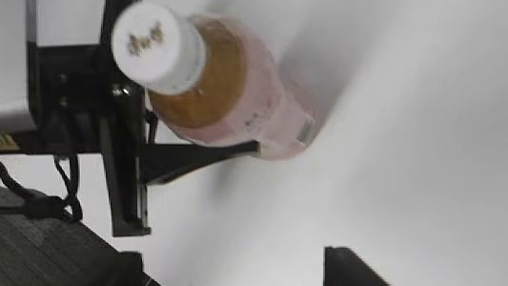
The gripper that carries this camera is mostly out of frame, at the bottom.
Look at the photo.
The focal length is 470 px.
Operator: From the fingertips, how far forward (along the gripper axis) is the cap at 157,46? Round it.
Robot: About 8 cm
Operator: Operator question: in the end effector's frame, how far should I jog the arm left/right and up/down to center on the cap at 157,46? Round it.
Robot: 3 cm to the left, then 5 cm up
